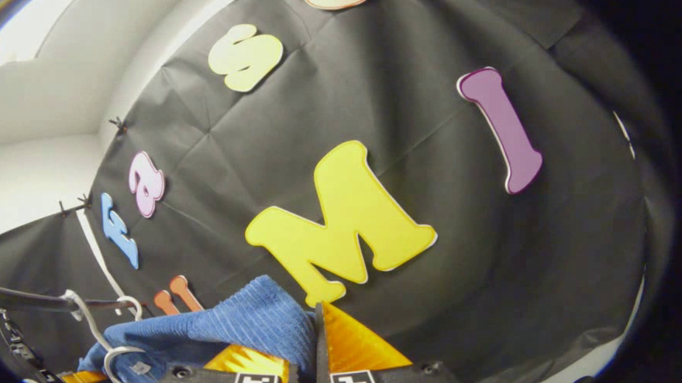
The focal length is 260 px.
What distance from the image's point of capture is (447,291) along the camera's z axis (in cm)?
50.6

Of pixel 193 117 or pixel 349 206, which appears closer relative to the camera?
pixel 349 206

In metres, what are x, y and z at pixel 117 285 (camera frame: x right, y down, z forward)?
(-0.976, 0.468, 0.672)

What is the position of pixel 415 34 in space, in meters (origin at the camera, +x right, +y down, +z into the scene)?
(0.199, -0.436, 0.468)

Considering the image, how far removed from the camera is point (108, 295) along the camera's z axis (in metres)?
0.590

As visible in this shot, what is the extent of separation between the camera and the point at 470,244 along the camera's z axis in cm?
49.6

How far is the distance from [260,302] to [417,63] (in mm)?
592

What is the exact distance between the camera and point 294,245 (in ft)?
1.799

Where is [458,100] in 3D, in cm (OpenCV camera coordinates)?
(26.8, -23.0, 47.4)

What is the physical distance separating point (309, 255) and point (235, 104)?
0.495 meters

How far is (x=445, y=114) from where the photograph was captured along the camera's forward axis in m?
0.487

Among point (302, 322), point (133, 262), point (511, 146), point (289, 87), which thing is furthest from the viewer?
point (133, 262)

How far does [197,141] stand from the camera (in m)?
0.620

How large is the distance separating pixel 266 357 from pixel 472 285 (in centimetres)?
57.9

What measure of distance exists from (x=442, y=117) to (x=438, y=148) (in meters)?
0.080

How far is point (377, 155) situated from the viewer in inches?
20.40

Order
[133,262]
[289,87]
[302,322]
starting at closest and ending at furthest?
[302,322], [289,87], [133,262]

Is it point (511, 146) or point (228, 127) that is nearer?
point (511, 146)

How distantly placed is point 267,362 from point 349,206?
459mm

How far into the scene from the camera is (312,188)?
21.43 inches

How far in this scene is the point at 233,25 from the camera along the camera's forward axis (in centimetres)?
58.5

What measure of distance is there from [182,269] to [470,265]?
2.710 ft

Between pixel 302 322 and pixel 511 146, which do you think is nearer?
pixel 302 322
